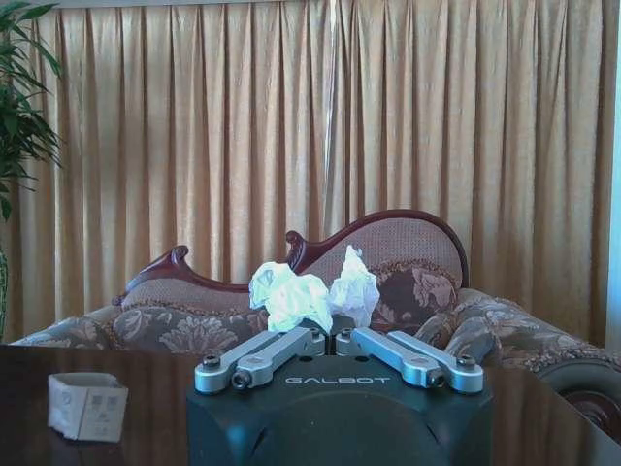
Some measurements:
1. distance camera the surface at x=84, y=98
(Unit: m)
2.429 metres, roughly.
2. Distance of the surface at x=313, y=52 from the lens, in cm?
Depth: 229.6 centimetres.
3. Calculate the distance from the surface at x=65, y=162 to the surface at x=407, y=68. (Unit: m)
Roughly 2.261 metres in a straight line.
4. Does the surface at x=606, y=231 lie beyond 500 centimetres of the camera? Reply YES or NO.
NO
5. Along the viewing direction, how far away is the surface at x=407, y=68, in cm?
About 231.2 centimetres from the camera.
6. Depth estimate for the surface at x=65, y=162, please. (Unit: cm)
The depth is 245.8 centimetres.
